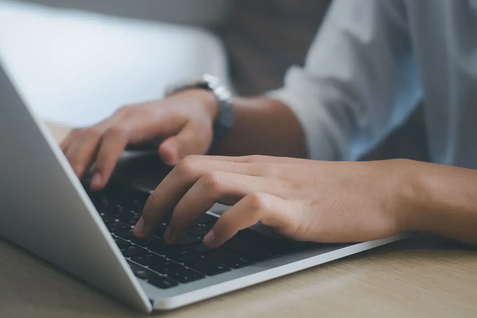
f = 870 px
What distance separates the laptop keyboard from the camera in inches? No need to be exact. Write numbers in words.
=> twenty-three inches
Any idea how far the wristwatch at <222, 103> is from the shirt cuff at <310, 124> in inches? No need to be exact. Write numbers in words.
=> six inches
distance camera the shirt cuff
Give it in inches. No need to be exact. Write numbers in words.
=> forty inches
